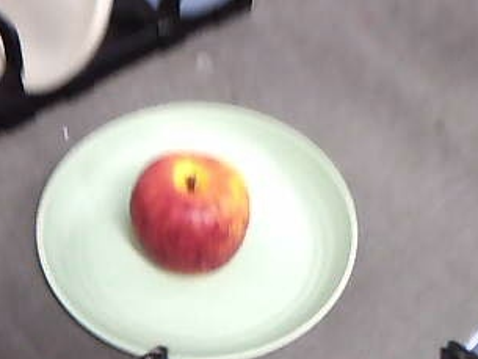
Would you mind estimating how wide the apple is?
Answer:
70 millimeters
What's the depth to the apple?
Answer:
407 millimeters
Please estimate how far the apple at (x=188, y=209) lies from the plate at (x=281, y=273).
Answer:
83 millimeters
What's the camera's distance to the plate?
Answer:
458 millimeters
